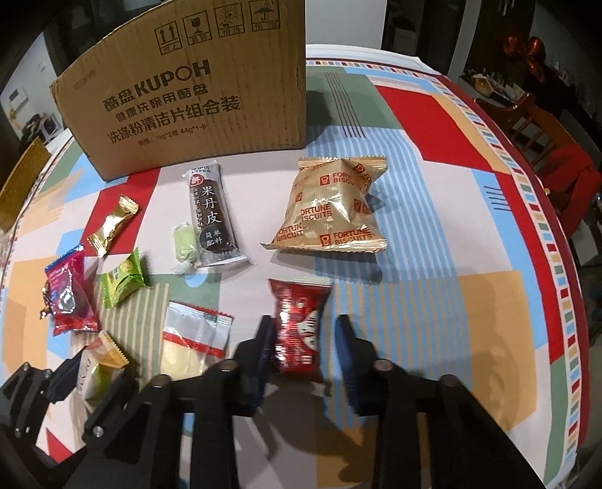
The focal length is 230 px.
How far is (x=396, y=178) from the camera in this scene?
17.4 cm

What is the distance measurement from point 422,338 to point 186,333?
0.455 ft

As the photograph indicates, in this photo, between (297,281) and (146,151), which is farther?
(146,151)

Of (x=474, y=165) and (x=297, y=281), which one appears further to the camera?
(x=474, y=165)

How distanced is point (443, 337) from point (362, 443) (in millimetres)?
79

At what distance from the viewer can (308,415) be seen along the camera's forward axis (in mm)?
106

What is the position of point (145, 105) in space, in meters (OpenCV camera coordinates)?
(-0.125, -0.120, 0.119)

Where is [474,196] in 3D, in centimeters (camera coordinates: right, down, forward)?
(15.8, -5.8, 16.8)

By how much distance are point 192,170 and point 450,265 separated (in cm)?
20.7

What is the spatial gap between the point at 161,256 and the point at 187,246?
30 mm

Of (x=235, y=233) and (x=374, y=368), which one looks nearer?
(x=374, y=368)

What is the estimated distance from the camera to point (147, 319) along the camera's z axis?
12.8 cm

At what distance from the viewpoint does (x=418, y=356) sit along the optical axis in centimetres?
11.7

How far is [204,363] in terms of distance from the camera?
10.9 centimetres

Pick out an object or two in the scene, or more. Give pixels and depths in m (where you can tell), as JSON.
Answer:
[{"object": "green packet", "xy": [122, 278], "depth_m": 0.126}, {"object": "pink hawthorn packet", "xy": [67, 297]}, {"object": "black bar", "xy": [212, 214], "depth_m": 0.143}, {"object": "red packet", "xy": [295, 301], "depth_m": 0.117}, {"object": "gold candy", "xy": [113, 226], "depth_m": 0.151}, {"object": "clear packet", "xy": [192, 338]}]

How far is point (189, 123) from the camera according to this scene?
0.15 metres

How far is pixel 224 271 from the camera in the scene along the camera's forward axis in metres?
0.14

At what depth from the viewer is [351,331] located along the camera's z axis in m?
0.10
